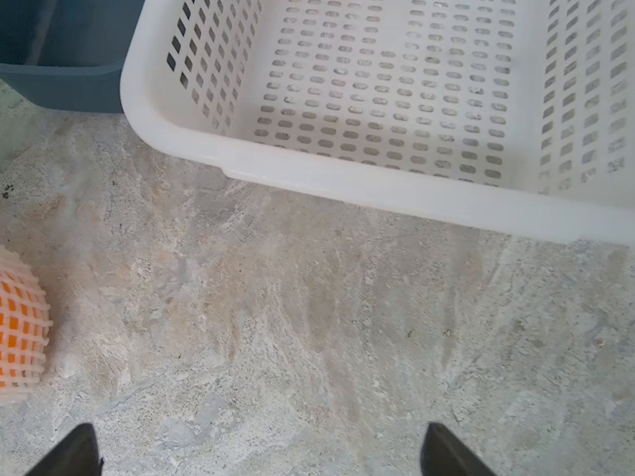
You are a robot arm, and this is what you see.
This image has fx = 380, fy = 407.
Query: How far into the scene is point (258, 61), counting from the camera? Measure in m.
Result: ~0.283 metres
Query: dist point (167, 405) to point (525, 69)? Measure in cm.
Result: ~32.4 centimetres
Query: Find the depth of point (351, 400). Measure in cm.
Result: ~24.4 centimetres
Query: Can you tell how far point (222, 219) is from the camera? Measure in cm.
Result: ~26.6 centimetres
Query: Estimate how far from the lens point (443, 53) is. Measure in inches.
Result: ~11.6 inches
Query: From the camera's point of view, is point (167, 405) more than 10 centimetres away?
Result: yes
